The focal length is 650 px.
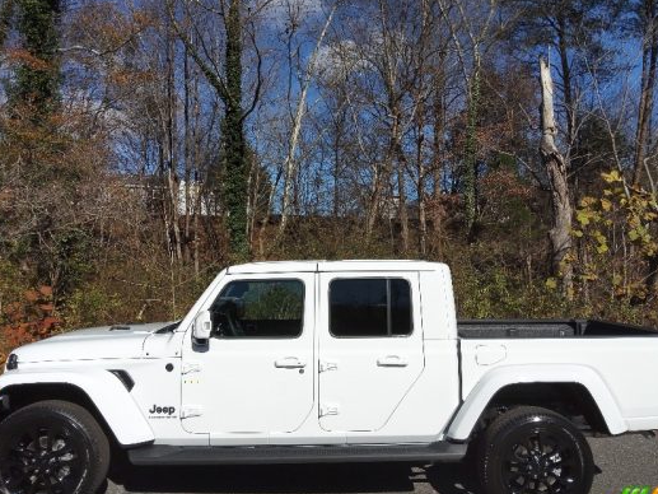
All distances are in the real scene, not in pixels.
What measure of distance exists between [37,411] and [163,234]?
16.5m

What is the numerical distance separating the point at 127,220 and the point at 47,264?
2.33 meters

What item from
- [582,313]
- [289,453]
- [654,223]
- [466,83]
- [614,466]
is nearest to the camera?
[289,453]

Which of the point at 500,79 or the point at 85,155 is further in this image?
the point at 500,79

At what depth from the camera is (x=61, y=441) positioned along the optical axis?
4573 mm

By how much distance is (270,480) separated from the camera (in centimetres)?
527

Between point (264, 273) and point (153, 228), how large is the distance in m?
15.6

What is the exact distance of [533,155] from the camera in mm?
28412

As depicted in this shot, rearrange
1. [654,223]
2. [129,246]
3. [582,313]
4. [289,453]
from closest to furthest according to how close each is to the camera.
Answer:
[289,453] → [582,313] → [654,223] → [129,246]

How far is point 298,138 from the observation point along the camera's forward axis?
26148mm

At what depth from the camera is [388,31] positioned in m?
23.1

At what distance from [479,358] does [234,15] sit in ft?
51.4

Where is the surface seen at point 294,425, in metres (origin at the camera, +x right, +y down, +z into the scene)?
(-0.24, 1.25, 4.59)

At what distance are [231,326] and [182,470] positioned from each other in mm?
1458

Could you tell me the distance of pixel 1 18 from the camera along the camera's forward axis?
20563 millimetres

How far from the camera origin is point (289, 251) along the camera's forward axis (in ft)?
49.6

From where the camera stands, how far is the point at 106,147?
20389 millimetres

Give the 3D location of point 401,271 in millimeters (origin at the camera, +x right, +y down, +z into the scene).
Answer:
(540, 184, 4855)

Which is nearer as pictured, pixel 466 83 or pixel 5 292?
pixel 5 292

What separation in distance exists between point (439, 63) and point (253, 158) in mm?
7624

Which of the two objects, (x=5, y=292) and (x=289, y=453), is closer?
(x=289, y=453)

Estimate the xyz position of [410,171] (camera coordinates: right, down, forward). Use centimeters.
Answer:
(300, -279, 2403)

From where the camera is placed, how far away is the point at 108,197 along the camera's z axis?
55.9ft
